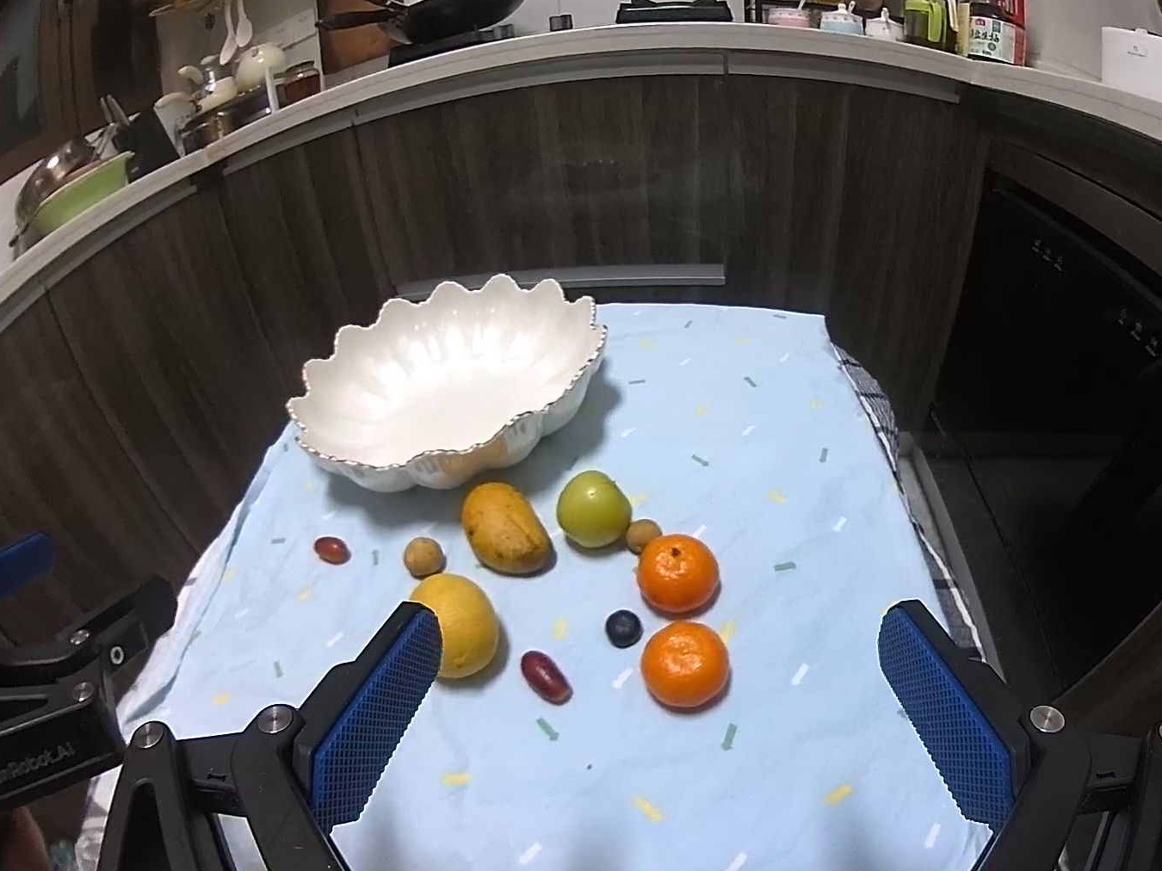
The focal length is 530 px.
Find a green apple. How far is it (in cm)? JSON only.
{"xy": [594, 509], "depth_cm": 32.0}
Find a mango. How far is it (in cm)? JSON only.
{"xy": [506, 529], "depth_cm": 32.0}
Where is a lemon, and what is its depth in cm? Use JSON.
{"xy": [459, 626], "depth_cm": 24.8}
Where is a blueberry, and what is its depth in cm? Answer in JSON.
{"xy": [624, 628], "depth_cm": 28.5}
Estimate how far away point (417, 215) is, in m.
0.75
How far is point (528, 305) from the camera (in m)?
0.51
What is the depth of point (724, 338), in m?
0.53
